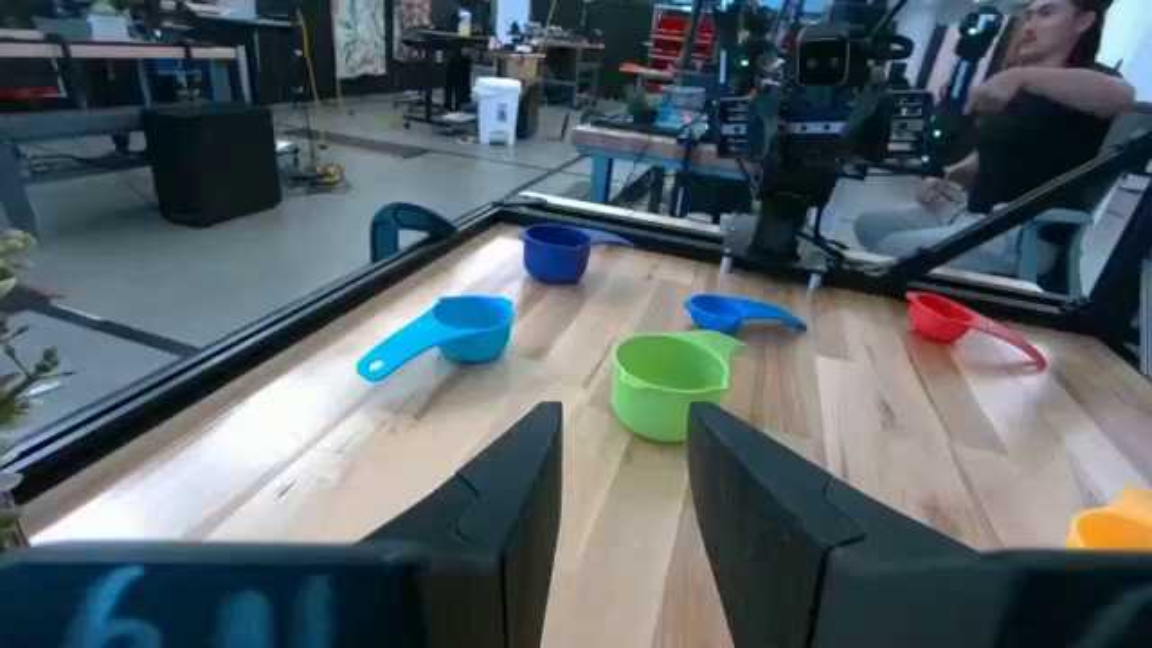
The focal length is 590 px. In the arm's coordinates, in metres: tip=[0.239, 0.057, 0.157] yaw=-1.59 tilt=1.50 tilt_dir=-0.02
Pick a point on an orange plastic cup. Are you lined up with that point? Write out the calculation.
Orange plastic cup: pixel (1109, 528)
Where the gripper would land if it went straight down: below the picture
Gap right in the picture ≈ 0.284 m
Gap up in the picture ≈ 0.146 m
Picture right, in the arm's axes = (cos(yaw), sin(yaw)) = (cos(-1.59), sin(-1.59)) = (-0.019, -1.000)
Picture up, in the arm's axes = (-sin(yaw), cos(yaw)) = (1.000, -0.019)
Move = gap right × picture right + gap up × picture up = 0.284 × (-0.019, -1.000) + 0.146 × (1.000, -0.019) = (0.141, -0.287) m
New position = tip + move = (0.239, 0.057) + (0.141, -0.287) = (0.380, -0.230) m
Distance to move = √(0.141² + (-0.287)²) = 0.320 m
Lined up (within 0.02 m)? 0.320 ≥ 0.02, so no
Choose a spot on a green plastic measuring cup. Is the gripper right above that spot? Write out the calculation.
Green plastic measuring cup: pixel (670, 366)
Where the gripper would land if it went straight down: below the picture
Gap right in the picture ≈ 0.067 m
Gap up in the picture ≈ 0.295 m
Picture right, in the arm's axes = (cos(yaw), sin(yaw)) = (cos(-1.59), sin(-1.59)) = (-0.019, -1.000)
Picture up, in the arm's axes = (-sin(yaw), cos(yaw)) = (1.000, -0.019)
Move = gap right × picture right + gap up × picture up = 0.067 × (-0.019, -1.000) + 0.295 × (1.000, -0.019) = (0.294, -0.073) m
New position = tip + move = (0.239, 0.057) + (0.294, -0.073) = (0.533, -0.016) m
Distance to move = √(0.294² + (-0.073)²) = 0.303 m
Lined up (within 0.02 m)? 0.303 ≥ 0.02, so no
